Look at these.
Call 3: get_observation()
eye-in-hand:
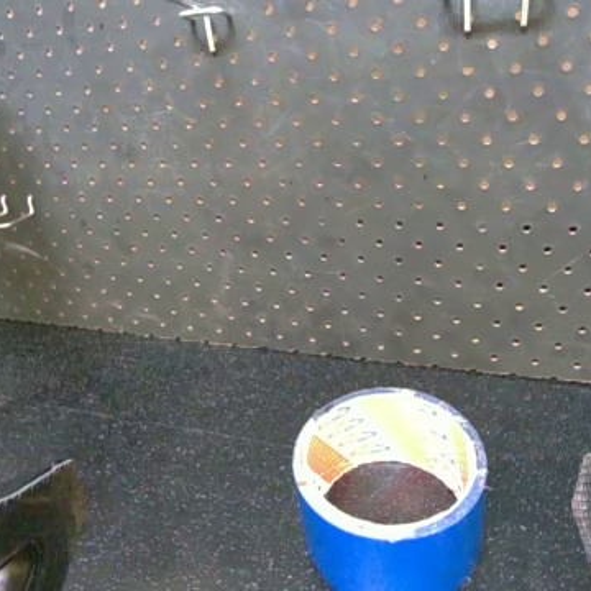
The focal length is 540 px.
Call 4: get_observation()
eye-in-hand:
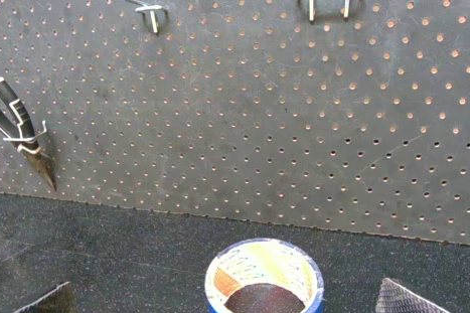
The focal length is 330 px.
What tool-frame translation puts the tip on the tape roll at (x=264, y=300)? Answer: right by 1.2 inches, down by 6.1 inches, forward by 5.4 inches
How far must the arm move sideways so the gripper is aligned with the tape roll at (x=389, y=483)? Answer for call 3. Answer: right by 1.2 inches
